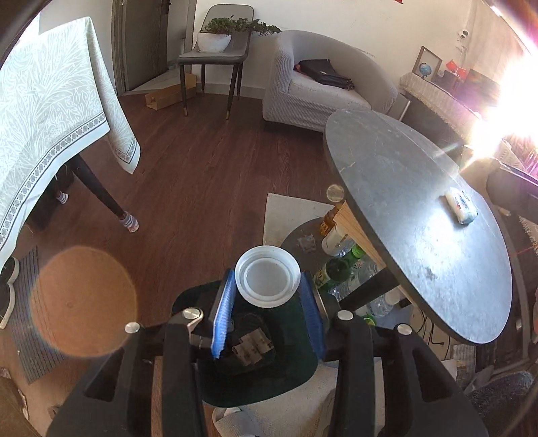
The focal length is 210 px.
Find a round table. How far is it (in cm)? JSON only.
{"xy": [420, 208], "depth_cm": 19.0}
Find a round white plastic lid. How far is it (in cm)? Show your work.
Position in the image: (267, 281)
Opposite edges: (267, 245), (267, 308)
Apparent span = 308 - 245 = 63 px
Actual span ≈ 3.9 cm
Distance = focal length × actual span / apparent span = 210 × 3.9 / 63 = 13.0 cm
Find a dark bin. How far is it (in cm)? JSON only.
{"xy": [296, 370], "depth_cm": 32.2}
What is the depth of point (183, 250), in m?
0.657
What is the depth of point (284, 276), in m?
0.126
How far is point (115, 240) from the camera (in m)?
0.623
